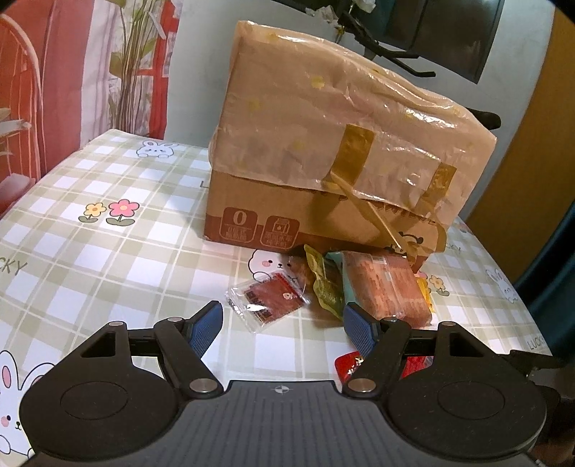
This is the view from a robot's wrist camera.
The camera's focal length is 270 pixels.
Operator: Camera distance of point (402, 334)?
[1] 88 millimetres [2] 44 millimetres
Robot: [1]
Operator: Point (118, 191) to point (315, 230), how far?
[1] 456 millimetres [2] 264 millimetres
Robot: [2]
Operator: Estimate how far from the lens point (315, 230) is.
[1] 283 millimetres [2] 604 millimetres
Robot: [1]
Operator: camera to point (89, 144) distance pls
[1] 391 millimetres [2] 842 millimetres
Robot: [1]
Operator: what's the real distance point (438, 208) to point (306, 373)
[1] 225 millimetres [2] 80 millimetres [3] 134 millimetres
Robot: [1]
